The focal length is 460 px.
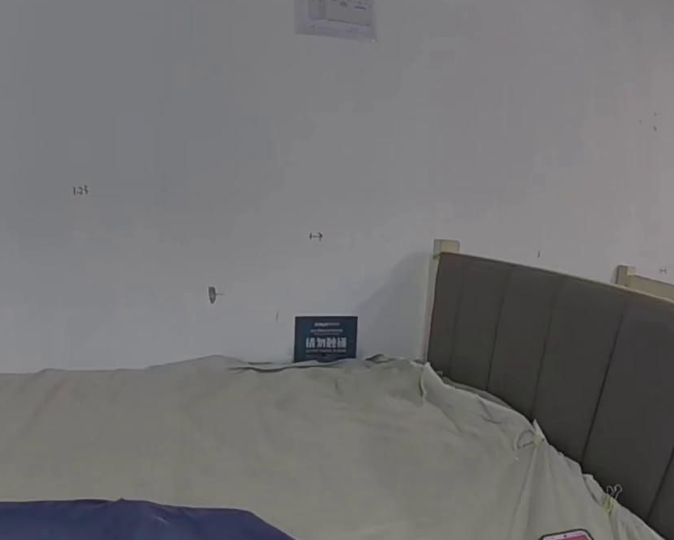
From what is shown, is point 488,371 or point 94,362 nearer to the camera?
point 488,371

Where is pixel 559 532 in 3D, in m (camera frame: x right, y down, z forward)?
(0.306, 0.307, 0.489)

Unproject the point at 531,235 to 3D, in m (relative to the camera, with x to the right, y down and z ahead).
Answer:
(0.618, -0.129, 1.412)

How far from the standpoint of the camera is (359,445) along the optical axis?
27.38 inches

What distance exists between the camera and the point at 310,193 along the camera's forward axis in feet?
3.955

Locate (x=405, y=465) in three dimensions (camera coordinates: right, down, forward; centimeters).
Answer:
(11.1, 28.1, 63.9)

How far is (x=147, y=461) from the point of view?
58.7 cm

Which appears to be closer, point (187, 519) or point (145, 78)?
point (187, 519)

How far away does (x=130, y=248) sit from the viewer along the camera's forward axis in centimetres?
108.3

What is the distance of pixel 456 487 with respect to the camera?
1.920 ft

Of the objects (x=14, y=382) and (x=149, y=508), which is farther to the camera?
(x=14, y=382)

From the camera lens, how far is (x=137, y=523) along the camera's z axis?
0.402 metres

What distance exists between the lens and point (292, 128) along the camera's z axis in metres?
1.176

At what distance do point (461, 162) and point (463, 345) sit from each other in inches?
22.05

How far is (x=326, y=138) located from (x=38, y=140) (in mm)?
745

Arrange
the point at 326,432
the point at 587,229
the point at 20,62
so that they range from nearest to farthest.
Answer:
the point at 326,432 < the point at 20,62 < the point at 587,229

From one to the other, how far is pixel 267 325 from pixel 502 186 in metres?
0.817

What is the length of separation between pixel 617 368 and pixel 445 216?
2.561 feet

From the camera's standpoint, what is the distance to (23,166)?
0.983m

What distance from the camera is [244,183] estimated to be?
115.5 cm

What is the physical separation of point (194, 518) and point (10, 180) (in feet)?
3.331

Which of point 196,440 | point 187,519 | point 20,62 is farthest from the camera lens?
point 20,62

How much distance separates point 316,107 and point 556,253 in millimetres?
879
